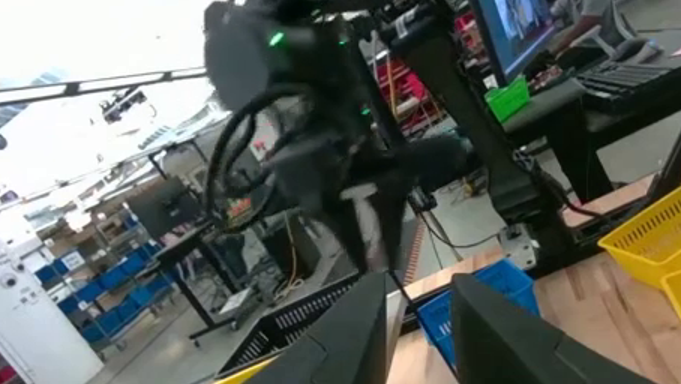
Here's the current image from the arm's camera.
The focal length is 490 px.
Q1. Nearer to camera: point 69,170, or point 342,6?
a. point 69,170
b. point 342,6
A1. b

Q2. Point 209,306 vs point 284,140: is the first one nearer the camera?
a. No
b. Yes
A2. a

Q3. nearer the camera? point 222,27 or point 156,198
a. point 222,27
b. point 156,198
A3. a

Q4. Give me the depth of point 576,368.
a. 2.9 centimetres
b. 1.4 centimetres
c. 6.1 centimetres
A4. c

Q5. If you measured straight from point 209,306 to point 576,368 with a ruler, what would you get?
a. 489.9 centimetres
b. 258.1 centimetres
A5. a

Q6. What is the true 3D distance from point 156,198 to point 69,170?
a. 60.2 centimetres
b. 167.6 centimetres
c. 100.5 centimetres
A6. c

